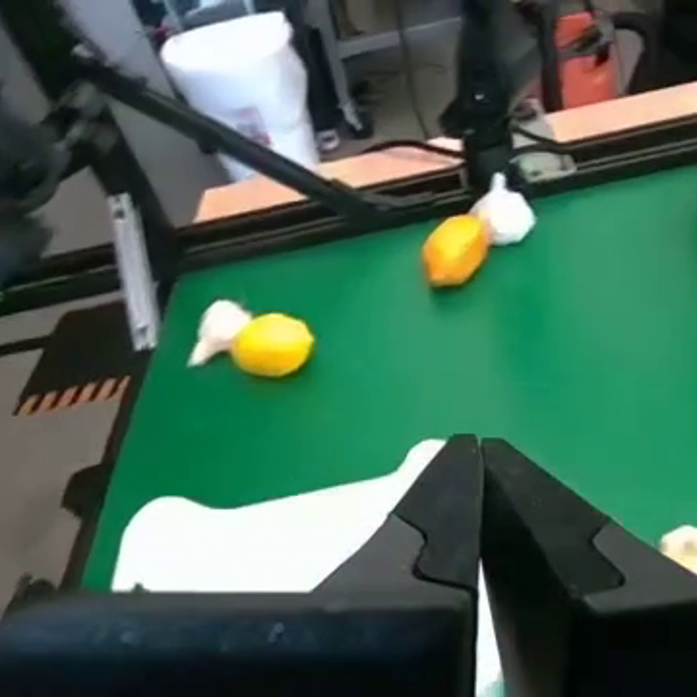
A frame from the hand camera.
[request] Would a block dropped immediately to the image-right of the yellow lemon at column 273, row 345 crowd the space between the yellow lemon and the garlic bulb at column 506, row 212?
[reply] yes
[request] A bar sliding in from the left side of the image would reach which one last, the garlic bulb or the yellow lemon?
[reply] the garlic bulb
